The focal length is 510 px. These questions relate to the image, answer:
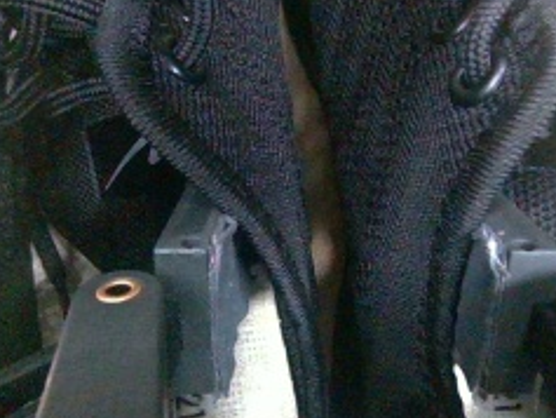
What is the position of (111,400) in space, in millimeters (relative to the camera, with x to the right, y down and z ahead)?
(-18, 21, 56)

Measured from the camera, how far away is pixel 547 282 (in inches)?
2.89

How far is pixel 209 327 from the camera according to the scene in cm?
8.0

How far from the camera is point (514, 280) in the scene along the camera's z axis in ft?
0.240

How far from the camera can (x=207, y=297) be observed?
7.8 cm

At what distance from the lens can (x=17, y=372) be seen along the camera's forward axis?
6.7 centimetres

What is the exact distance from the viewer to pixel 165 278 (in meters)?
0.078

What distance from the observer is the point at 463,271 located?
8.3cm

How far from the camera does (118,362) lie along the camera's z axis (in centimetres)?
6.1

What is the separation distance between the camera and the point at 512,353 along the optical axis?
0.078 metres
